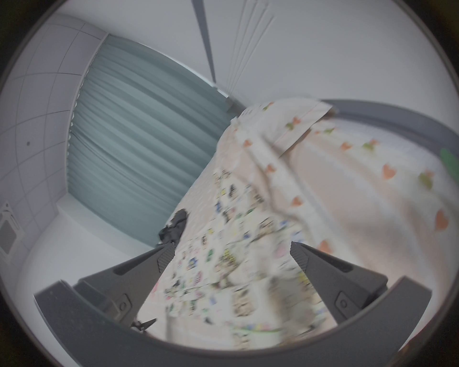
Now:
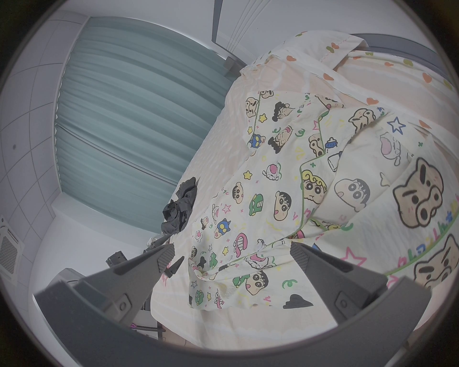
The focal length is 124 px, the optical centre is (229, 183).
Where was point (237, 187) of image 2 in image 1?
[205, 237]
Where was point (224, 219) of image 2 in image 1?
[194, 258]
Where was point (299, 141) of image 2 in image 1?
[236, 222]
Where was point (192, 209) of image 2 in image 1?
[179, 239]
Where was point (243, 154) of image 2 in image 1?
[212, 212]
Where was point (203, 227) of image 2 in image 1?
[183, 258]
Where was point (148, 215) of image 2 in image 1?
[147, 230]
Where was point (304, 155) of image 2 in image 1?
[235, 234]
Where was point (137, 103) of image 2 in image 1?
[146, 130]
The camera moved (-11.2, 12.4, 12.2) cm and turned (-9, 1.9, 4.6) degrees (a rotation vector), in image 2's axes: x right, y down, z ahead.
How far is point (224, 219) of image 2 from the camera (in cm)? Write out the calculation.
In image 1: (194, 258)
Lens distortion: too large to triangulate
Depth by eye ≈ 32.4 cm
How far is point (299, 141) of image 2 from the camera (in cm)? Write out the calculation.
In image 1: (236, 222)
Lens distortion: too large to triangulate
Depth by eye ≈ 19.8 cm
